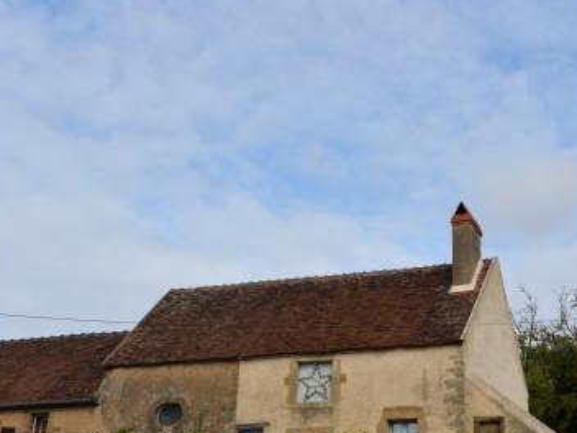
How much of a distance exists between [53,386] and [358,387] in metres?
9.33

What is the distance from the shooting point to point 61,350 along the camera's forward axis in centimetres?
2841

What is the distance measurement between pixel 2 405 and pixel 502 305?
1432cm

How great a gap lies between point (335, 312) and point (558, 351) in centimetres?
1469

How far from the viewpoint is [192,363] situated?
943 inches

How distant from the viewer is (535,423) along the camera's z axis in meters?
20.1

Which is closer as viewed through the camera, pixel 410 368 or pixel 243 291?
pixel 410 368

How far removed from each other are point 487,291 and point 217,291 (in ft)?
28.2

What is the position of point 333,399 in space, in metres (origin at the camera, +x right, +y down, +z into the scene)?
(1.11, 4.52, 21.95)

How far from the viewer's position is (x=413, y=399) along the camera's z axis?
2104 cm

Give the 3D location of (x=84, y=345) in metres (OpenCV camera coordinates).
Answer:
(-6.32, 4.02, 28.26)

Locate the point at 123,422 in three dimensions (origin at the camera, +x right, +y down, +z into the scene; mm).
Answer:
(-4361, 5472, 23974)

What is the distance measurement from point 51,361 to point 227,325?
608 cm

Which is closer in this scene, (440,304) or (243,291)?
(440,304)

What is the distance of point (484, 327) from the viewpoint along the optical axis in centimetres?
2304

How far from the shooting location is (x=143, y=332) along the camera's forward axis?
26.3m

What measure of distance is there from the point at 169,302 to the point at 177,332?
2225 millimetres

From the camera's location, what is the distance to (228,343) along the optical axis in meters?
24.2

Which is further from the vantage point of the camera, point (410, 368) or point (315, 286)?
point (315, 286)

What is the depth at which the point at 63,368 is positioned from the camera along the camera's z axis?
26911 mm

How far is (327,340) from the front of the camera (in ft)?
74.9
